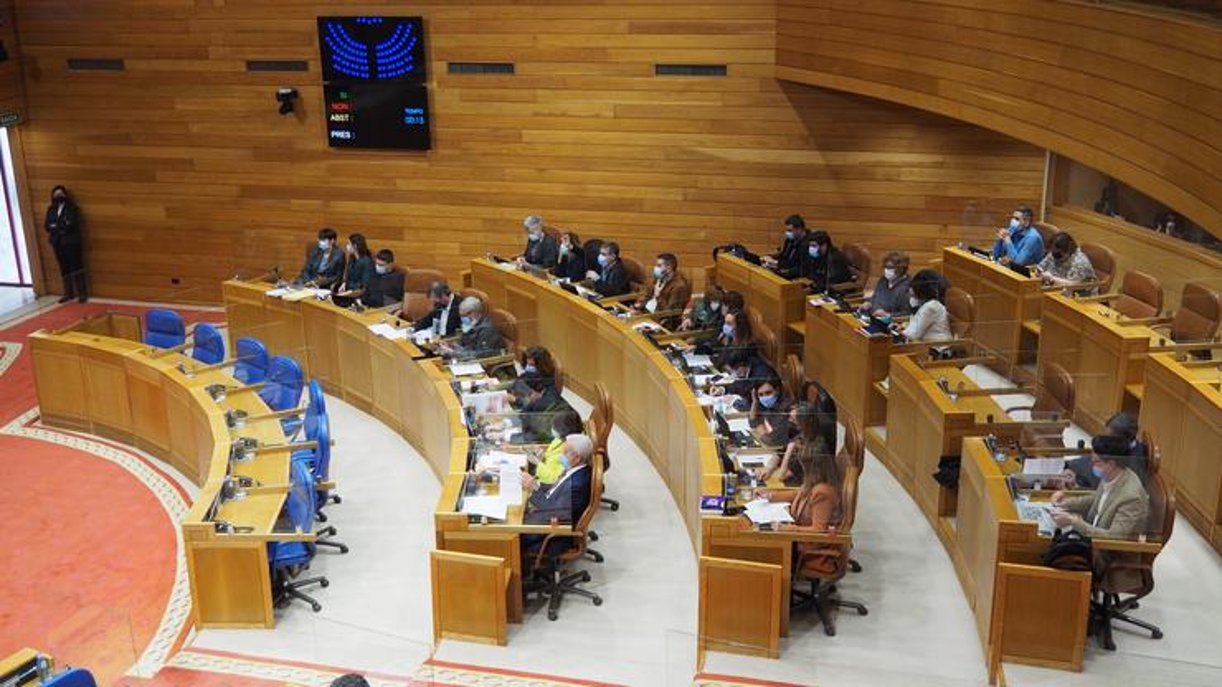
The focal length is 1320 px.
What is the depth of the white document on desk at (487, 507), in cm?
793.0
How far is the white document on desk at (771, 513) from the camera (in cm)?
758.6
